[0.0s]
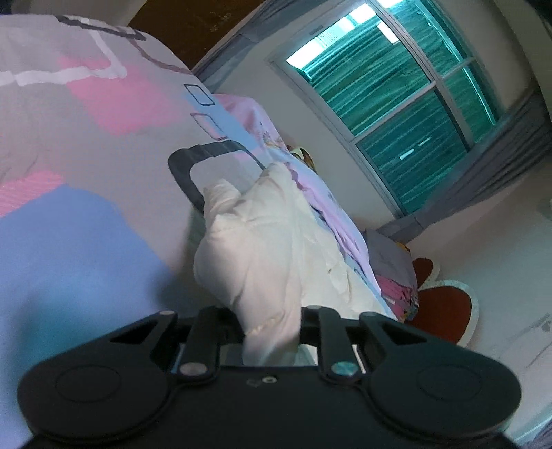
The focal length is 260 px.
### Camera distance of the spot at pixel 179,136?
33 cm

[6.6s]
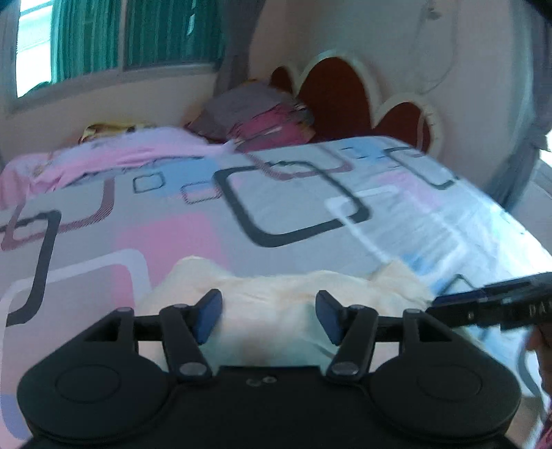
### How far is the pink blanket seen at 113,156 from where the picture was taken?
57 cm

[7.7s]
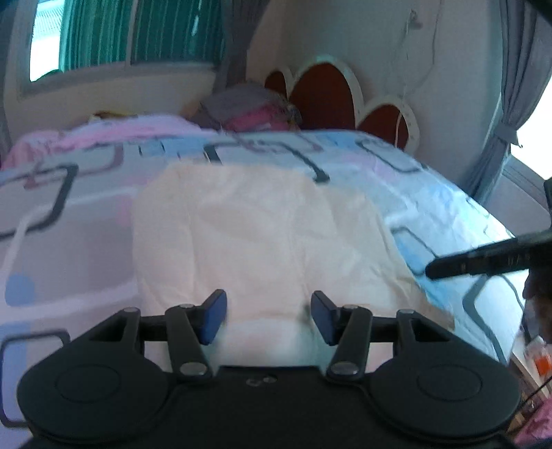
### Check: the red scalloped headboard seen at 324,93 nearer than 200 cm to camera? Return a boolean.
true

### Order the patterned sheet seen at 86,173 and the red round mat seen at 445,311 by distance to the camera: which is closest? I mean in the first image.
the patterned sheet

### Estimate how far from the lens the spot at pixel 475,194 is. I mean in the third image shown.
78 cm

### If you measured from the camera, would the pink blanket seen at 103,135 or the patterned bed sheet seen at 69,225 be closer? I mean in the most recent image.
the patterned bed sheet

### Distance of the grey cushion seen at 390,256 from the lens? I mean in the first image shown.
163 cm

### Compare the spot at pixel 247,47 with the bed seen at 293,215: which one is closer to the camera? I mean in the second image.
the bed seen at 293,215

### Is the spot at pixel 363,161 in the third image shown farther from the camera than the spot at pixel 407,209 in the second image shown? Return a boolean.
true

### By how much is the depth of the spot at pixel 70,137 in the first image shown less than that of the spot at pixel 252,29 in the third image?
136 cm

